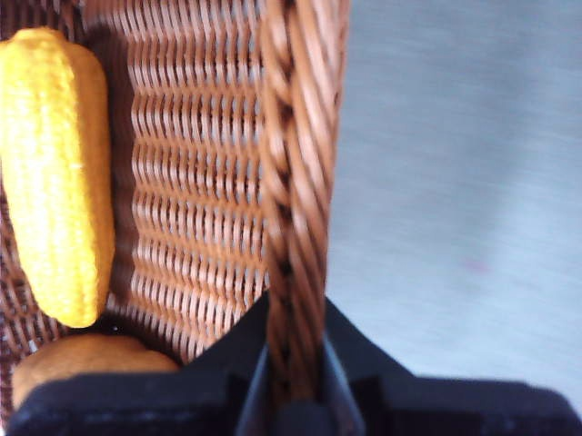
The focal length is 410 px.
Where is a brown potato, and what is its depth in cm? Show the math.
Position in the image: (65, 358)
Opposite edges: (12, 379), (145, 348)
Size in pixels = √((145 - 12)² + (379 - 348)²) = 137 px
Actual size ≈ 6.3 cm
Distance = focal length × actual size / size in pixels = 410 × 6.3 / 137 = 18.9 cm
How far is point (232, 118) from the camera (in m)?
0.161
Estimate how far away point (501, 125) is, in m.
0.314
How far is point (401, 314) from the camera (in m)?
0.336
